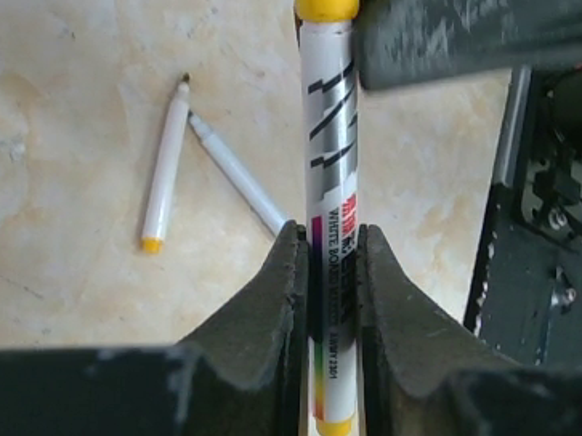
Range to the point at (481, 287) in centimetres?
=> 39.3 cm
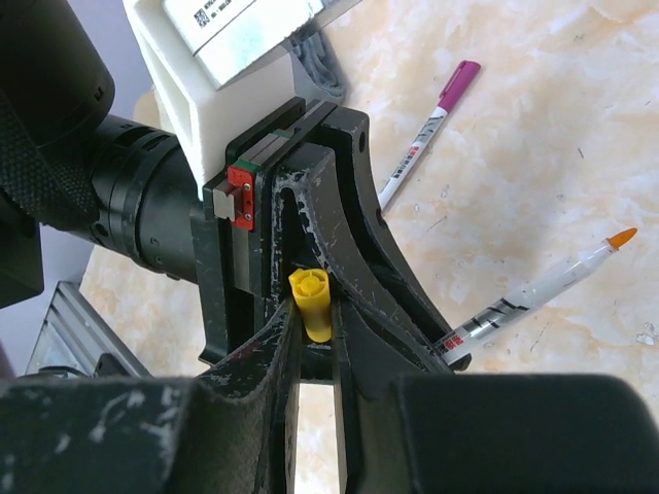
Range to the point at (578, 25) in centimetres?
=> 27.4 cm
